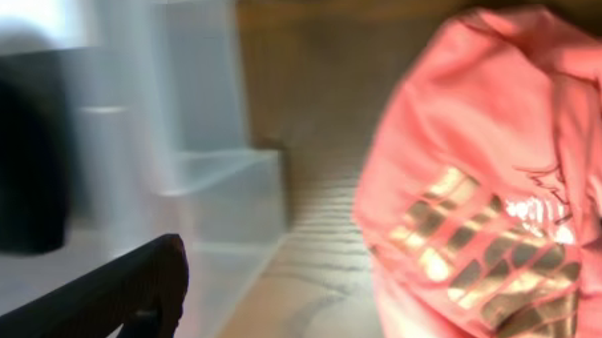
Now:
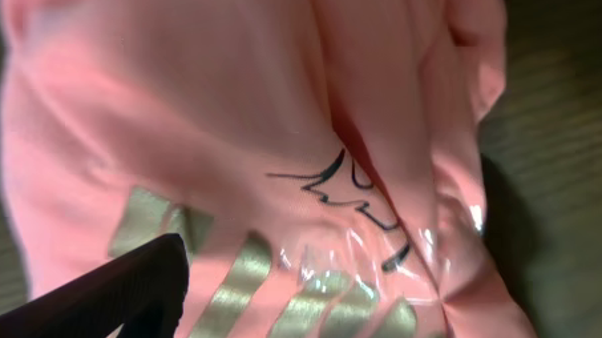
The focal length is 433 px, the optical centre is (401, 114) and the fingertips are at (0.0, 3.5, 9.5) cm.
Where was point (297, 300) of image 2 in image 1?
[506, 232]
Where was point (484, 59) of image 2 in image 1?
out of view
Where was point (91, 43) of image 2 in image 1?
[460, 102]
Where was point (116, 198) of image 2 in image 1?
[441, 167]
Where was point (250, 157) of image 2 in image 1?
[508, 159]
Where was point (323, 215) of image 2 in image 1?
[533, 192]
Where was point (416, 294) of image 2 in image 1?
[567, 240]
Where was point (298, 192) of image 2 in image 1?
[526, 179]
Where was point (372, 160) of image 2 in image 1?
[564, 171]
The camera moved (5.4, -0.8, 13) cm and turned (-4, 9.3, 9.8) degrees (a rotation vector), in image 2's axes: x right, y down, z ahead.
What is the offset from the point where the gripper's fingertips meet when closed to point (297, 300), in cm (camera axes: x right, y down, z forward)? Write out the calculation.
Same point in image 1: (506, 232)
Lens distortion: small
Corrected for the turn = (506, 232) rotated by (4, -9.3, -9.8) degrees = (448, 185)
Disparity in x = 448 - 297 = 151 px
Pixels from centre = 448 - 401 = 47 px
Depth = (focal length * move right - pixels from centre * move ahead) / disparity = (433 * 5.4 - 47 * 13) / 151 = (2338.2 - 611) / 151 = 1727.2 / 151 = 11.4 cm
Right of the camera = (x - centre x) * depth / focal length = (297 - 401) * 11.4 / 433 = -2.7 cm
Down from the camera = (y - centre y) * depth / focal length = (300 - 114) * 11.4 / 433 = 4.9 cm
Offset = (right, down, depth) - fingertips = (-2.7, 4.9, 11.4) - (0.0, 3.5, 9.5) = (-2.7, 1.4, 1.9) cm
Is that point where the fingertips would close? no
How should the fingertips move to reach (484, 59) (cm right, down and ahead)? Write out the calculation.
Same point in image 1: out of view, so can't triangulate
Depth ≈ 11.5 cm
Right of the camera = (x - centre x) * depth / focal length = (484 - 401) * 11.5 / 433 = 2.2 cm
Down from the camera = (y - centre y) * depth / focal length = (59 - 114) * 11.5 / 433 = -1.5 cm
Offset = (right, down, depth) - fingertips = (2.2, -1.5, 11.5) - (0.0, 3.5, 9.5) = (2.2, -5.0, 2.0) cm
Is that point where the fingertips would close? no
